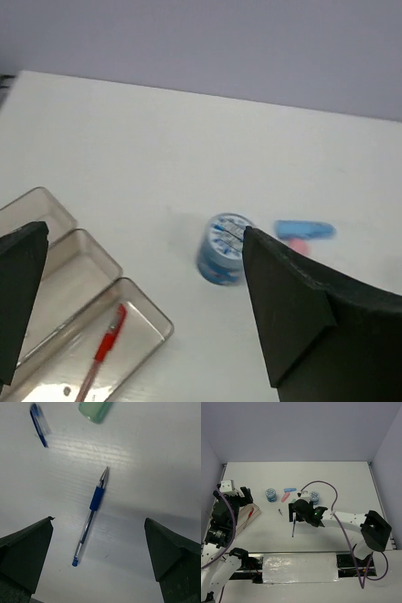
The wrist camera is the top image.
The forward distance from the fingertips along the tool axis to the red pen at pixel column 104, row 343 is 3.8 cm.
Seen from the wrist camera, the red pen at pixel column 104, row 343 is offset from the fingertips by 5.2 cm left.
